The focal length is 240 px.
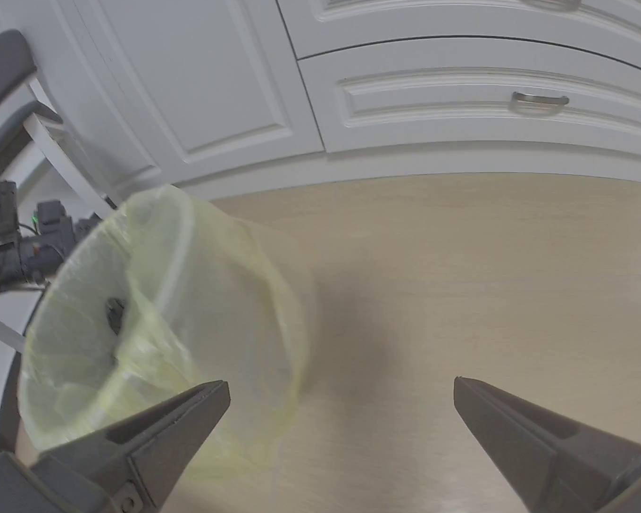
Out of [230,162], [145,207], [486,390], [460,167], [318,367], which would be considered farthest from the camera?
[230,162]

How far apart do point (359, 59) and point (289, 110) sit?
15.5 cm

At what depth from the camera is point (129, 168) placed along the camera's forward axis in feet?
1.926

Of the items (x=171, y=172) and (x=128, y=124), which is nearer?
(x=128, y=124)

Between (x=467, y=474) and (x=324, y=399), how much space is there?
7.27 inches

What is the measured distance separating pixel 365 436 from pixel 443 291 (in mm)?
213

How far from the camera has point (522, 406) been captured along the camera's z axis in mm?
51

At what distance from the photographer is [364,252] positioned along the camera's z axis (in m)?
0.396

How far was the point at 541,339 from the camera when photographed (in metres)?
0.227

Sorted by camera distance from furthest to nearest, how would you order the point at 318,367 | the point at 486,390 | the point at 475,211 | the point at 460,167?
the point at 460,167 → the point at 475,211 → the point at 318,367 → the point at 486,390

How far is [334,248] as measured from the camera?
420 millimetres

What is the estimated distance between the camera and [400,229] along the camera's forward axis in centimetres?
40.5

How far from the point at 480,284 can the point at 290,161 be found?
436 millimetres

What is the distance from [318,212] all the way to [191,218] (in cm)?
35.6

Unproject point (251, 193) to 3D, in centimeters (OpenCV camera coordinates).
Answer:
(-17.9, -16.3, 61.7)

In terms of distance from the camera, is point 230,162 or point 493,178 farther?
point 230,162

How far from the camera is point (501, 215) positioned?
35.8 centimetres

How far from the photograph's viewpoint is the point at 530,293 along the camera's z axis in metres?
0.266

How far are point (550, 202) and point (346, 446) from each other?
0.521 metres

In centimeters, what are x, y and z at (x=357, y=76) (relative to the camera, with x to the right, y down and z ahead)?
(5.6, -28.9, 33.8)

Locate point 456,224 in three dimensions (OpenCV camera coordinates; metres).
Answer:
(0.228, -0.055, 0.375)

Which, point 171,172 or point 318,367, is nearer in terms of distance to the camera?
point 318,367

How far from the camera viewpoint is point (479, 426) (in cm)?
6.5
